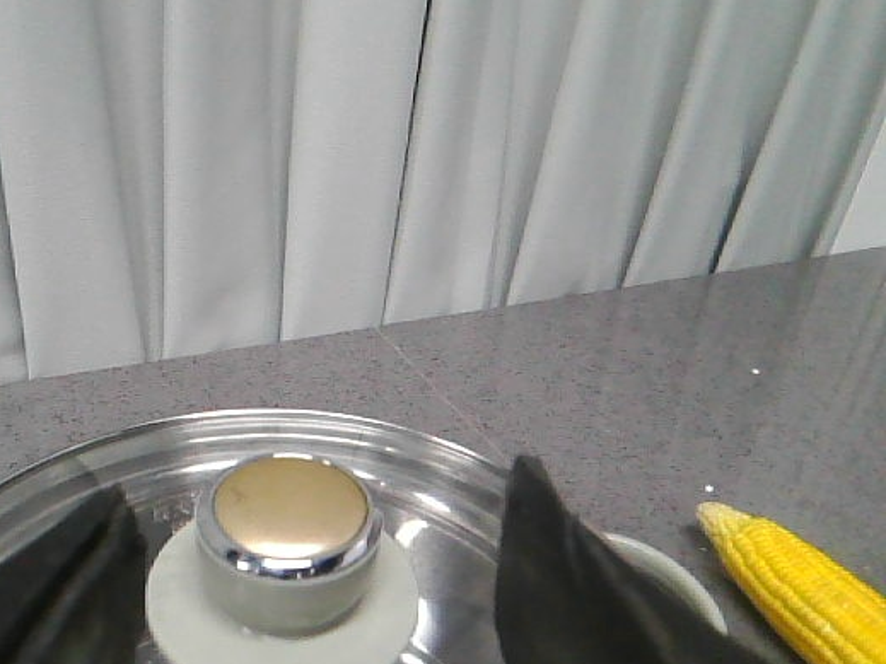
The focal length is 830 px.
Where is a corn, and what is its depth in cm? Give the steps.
Position in the image: (830, 617)
Endpoints: (776, 629), (837, 564)
Size in the image = sqrt((837 - 776)^2 + (629 - 564)^2) = 89 px
Actual size: about 4.4 cm
Depth = focal length * actual size / size in the image = 830 * 4.4 / 89 = 41.0 cm
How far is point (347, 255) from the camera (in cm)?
65.1
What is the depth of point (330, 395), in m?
0.603
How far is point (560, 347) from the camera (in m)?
0.696
